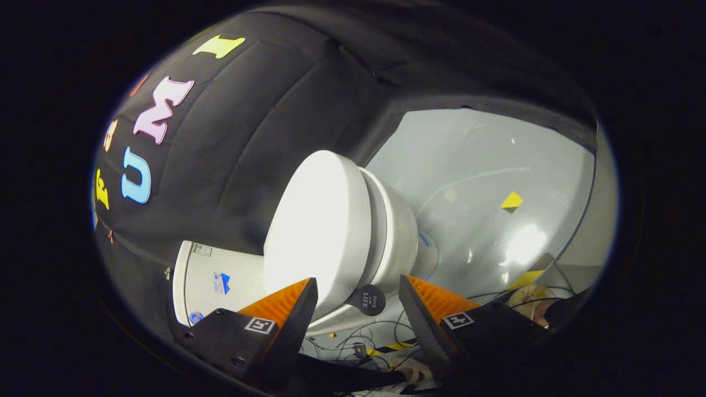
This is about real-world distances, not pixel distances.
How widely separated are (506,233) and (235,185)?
1018 mm

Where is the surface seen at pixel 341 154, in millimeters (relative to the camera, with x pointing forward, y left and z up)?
(852, 84, 291)

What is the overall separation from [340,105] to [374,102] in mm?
183

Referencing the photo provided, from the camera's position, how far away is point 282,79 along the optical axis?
0.49 metres

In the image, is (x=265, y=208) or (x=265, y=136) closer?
(x=265, y=136)

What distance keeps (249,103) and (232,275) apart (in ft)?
2.29

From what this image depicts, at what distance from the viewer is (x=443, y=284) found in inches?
16.53

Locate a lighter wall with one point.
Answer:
[598,231]

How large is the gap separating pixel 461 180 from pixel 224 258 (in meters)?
0.78

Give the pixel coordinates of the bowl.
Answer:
(397, 237)

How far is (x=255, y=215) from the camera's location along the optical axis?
820 millimetres

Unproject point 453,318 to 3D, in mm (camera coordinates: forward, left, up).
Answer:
(66, -49, -67)

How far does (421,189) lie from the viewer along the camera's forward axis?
59.8 centimetres

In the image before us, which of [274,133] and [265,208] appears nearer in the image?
[274,133]

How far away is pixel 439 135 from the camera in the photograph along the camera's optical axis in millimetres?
616

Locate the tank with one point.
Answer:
(212, 278)

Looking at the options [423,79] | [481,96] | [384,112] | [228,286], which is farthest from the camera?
[384,112]

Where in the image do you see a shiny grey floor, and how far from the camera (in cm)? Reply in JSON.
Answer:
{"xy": [485, 176], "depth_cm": 45.0}

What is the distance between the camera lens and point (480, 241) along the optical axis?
0.40 metres

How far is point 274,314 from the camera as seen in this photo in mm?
80

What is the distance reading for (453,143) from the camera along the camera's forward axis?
0.56m
